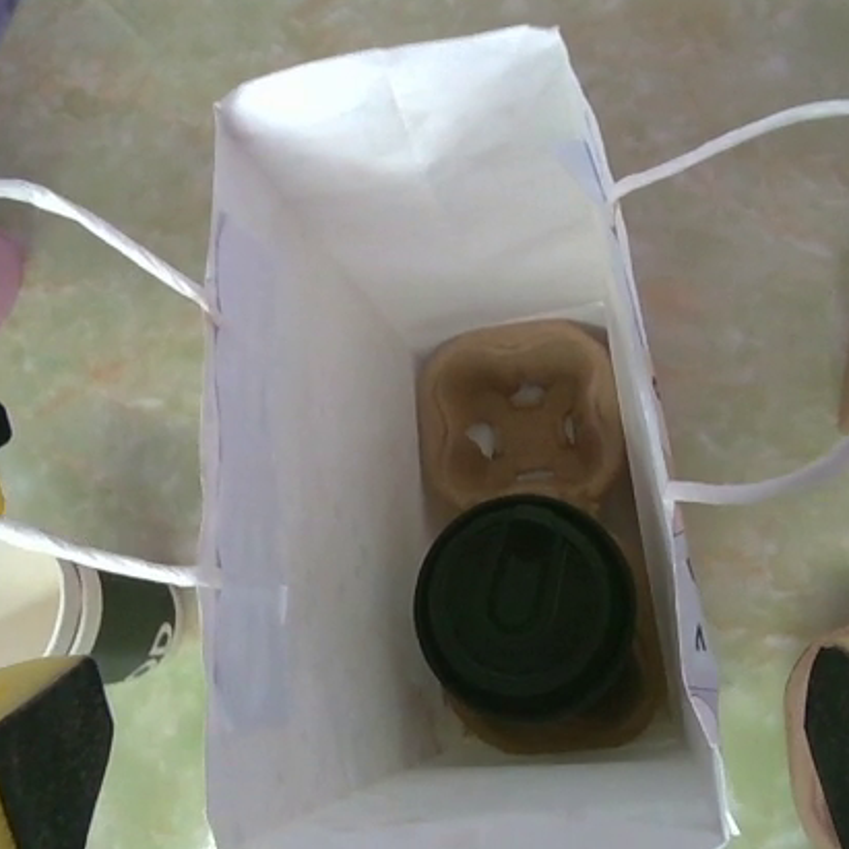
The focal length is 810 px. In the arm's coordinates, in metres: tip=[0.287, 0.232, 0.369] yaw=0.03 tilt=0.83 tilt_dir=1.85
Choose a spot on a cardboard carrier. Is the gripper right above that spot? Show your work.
Cardboard carrier: at (521, 403)
Where the gripper would land: (621, 679)
Error right in the image ≈ -0.051 m
Error up in the image ≈ 0.150 m
Image right, in the arm's axes = (cos(yaw), sin(yaw)) = (cos(0.03), sin(0.03)) = (1.000, 0.030)
Image up, in the arm's axes = (-sin(yaw), cos(yaw)) = (-0.030, 1.000)
Move = error right * image right + error up * image up = -0.051 * (1.000, 0.030) + 0.150 * (-0.030, 1.000) = (-0.055, 0.148) m
New position = tip + move = (0.287, 0.232) + (-0.055, 0.148) = (0.232, 0.380) m
Length of the move = sqrt((-0.055)^2 + 0.148^2) = 0.158 m
Lined up (within 0.02 m)? 0.158 >= 0.02, so no
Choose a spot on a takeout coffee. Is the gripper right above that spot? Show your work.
Takeout coffee: at (525, 602)
Where the gripper would land: (621, 679)
Error right in the image ≈ -0.033 m
Error up in the image ≈ 0.029 m
Image right, in the arm's axes = (cos(yaw), sin(yaw)) = (cos(0.03), sin(0.03)) = (1.000, 0.030)
Image up, in the arm's axes = (-sin(yaw), cos(yaw)) = (-0.030, 1.000)
Move = error right * image right + error up * image up = -0.033 * (1.000, 0.030) + 0.029 * (-0.030, 1.000) = (-0.034, 0.028) m
New position = tip + move = (0.287, 0.232) + (-0.034, 0.028) = (0.253, 0.260) m
Length of the move = sqrt((-0.034)^2 + 0.028^2) = 0.044 m
Lined up (within 0.02 m)? 0.044 >= 0.02, so no
